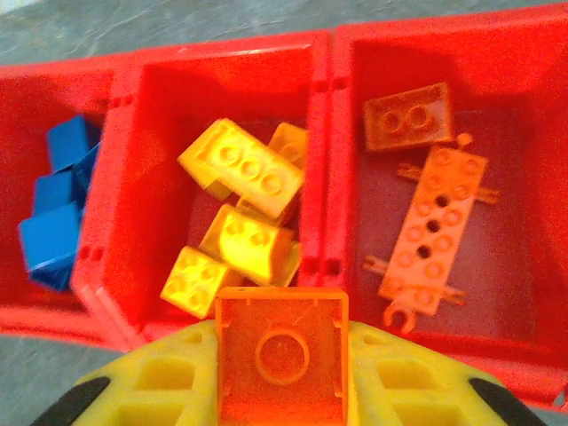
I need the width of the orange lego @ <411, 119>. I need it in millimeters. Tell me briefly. The width across the orange lego @ <411, 119> works out to 33 millimeters.
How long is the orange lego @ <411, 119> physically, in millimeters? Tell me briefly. From one end to the other, the orange lego @ <411, 119> is roughly 49 millimeters.
